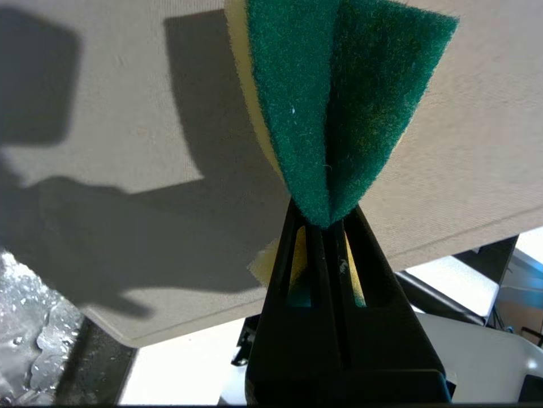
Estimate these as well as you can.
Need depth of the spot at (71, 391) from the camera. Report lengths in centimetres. about 50.9 centimetres
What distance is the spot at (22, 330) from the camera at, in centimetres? about 49.2 centimetres
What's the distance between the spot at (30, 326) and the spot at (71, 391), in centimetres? about 10.4 centimetres
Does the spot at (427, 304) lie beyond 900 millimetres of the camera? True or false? false
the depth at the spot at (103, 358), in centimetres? about 52.2 centimetres
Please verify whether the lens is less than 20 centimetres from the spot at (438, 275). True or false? false
